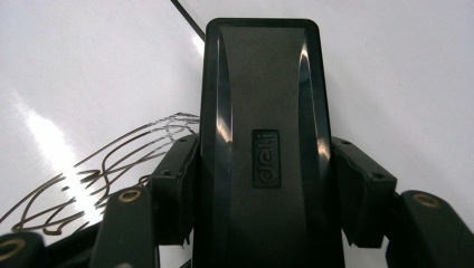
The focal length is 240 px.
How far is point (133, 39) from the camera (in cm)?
13.4
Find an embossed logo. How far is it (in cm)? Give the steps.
Pixel: (265, 137)
Endpoints: (267, 130), (267, 187)
Size in pixels = 187 − 130 = 57 px
Real size ≈ 1.8 cm
Distance = focal length × real size / size in pixels = 240 × 1.8 / 57 = 7.6 cm
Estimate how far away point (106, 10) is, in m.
0.138
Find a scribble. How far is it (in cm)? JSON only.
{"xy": [143, 144], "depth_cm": 11.6}
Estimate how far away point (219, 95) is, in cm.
8.4
